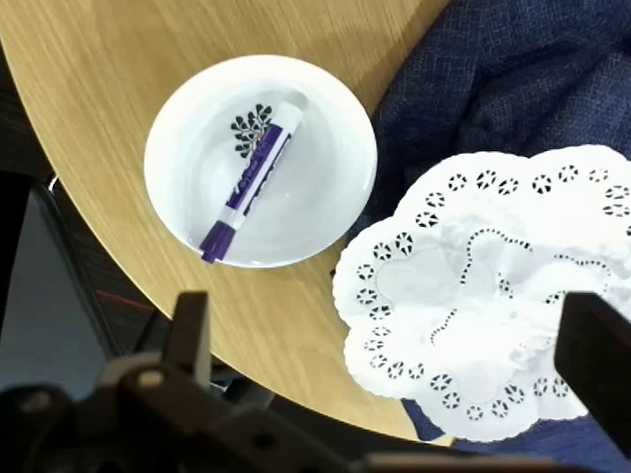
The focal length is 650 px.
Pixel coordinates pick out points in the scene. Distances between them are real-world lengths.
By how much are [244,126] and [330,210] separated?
0.083 metres

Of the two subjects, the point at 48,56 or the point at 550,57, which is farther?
the point at 550,57

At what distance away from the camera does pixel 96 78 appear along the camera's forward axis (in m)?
0.424

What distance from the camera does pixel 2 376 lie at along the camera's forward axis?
0.853m

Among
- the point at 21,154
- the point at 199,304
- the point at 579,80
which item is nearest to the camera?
the point at 199,304

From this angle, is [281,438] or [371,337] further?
[371,337]

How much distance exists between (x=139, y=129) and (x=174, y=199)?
0.070m

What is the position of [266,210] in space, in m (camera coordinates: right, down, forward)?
(-0.035, -0.018, 0.458)

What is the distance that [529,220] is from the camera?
0.442m

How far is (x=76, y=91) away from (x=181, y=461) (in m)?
0.384

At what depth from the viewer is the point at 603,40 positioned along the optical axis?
17.59 inches

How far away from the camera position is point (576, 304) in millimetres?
157

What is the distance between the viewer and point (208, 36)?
16.55 inches

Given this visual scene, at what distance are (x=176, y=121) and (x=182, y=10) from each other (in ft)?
0.255

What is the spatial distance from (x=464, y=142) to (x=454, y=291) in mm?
104

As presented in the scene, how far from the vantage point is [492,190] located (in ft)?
1.409

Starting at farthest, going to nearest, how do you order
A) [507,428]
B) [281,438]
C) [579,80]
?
1. [507,428]
2. [579,80]
3. [281,438]

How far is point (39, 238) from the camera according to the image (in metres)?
0.745

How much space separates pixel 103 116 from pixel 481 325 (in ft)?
0.978

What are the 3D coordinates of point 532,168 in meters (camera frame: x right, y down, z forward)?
(0.135, -0.043, 0.419)

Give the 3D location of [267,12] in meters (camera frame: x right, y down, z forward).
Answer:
(-0.031, -0.144, 0.418)

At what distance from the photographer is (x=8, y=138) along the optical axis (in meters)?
1.184

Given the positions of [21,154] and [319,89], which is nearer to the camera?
[319,89]
